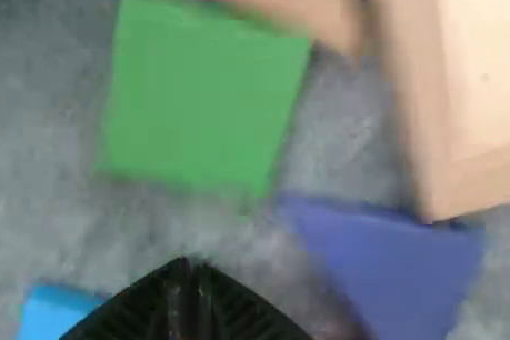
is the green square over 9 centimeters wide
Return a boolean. False
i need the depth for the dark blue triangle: It's about 11.9 centimeters away.
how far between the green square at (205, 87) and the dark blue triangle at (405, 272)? Approximately 6.4 centimeters.
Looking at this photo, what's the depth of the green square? Approximately 10.3 centimeters.
